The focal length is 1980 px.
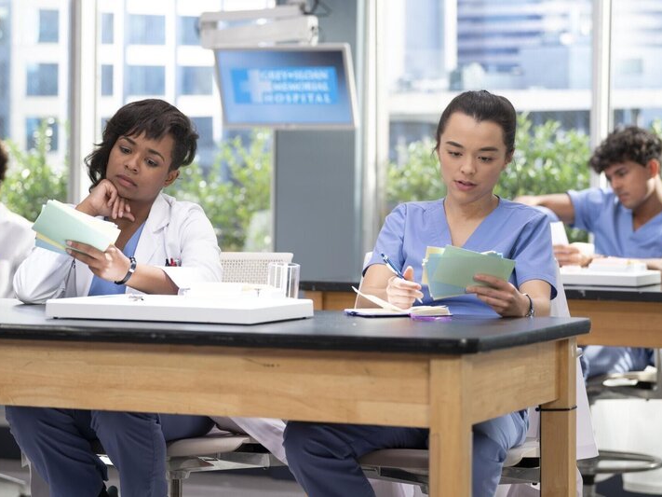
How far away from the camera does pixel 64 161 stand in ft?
32.4

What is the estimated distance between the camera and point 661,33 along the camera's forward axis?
8480 mm

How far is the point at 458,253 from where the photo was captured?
3922mm

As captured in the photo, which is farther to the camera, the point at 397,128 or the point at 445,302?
the point at 397,128

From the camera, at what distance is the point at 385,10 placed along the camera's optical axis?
920cm

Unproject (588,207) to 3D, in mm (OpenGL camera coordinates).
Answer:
(1034, 164, -7919)

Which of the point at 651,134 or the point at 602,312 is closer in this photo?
the point at 602,312

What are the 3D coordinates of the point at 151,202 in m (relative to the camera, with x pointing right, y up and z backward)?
(-0.47, 0.12, -5.15)

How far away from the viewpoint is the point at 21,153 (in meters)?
9.92

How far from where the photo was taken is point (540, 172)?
8.82 m

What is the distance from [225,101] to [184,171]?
0.79 meters

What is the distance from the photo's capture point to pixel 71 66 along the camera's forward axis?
9.76 m

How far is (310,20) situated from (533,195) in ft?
4.21

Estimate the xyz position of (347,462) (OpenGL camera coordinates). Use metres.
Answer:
(0.04, -0.45, -4.19)

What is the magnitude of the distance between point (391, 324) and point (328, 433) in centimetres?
39

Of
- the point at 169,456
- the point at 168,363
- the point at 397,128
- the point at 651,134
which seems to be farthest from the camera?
the point at 397,128

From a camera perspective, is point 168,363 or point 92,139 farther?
point 92,139

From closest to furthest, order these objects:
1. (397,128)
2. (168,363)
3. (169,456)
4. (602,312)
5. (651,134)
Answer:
1. (168,363)
2. (169,456)
3. (602,312)
4. (651,134)
5. (397,128)

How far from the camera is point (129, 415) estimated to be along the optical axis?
14.4ft

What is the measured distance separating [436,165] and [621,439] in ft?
5.32

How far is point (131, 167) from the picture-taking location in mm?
5003

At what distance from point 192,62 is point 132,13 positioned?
403 millimetres

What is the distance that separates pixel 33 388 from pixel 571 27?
5339 mm
